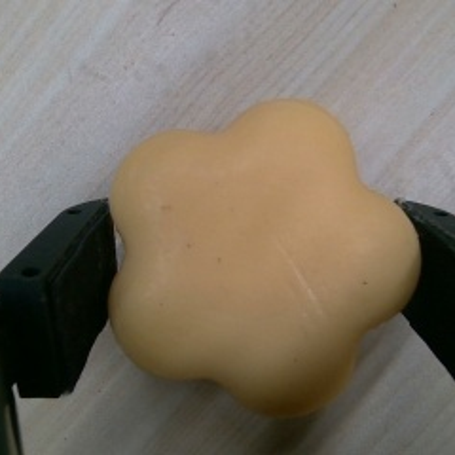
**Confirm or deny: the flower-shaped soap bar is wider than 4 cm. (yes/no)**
Yes.

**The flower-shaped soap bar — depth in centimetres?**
7.3

